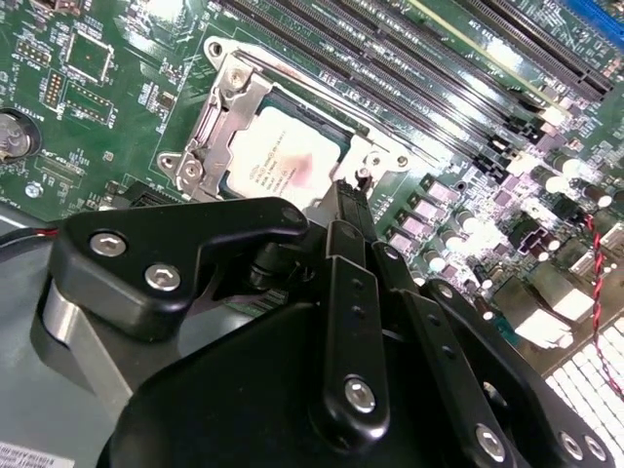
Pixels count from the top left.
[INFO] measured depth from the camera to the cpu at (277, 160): 17.1 centimeters
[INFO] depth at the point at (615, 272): 18.3 centimeters
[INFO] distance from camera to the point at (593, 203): 18.7 centimeters
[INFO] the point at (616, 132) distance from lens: 17.2 centimeters
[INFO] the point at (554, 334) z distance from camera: 18.9 centimeters
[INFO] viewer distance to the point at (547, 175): 17.6 centimeters
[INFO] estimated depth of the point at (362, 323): 8.1 centimeters
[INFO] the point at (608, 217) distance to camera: 18.3 centimeters
